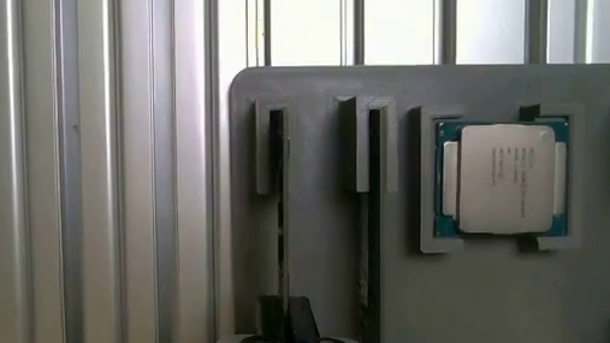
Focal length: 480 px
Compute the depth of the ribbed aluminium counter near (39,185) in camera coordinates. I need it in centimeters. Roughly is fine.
20 cm

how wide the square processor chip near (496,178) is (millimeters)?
38 mm

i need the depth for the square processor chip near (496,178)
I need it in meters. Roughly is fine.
0.18 m

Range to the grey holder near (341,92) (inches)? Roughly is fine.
8 in

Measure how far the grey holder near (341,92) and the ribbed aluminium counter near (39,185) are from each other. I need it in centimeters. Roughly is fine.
13 cm

